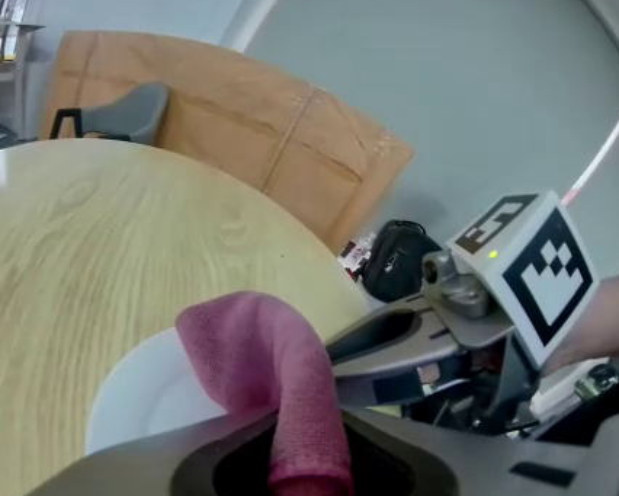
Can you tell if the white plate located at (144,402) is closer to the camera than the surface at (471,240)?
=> Yep
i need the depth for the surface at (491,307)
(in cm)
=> The depth of the surface at (491,307) is 9.8 centimetres.
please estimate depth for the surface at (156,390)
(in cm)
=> The distance between the lens and the surface at (156,390) is 8.9 centimetres.
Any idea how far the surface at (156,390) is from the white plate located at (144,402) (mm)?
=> The distance of the surface at (156,390) from the white plate located at (144,402) is about 9 millimetres.
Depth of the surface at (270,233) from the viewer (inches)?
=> The z-distance from the camera to the surface at (270,233) is 12.6 inches.
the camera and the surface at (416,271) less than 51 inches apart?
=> Yep
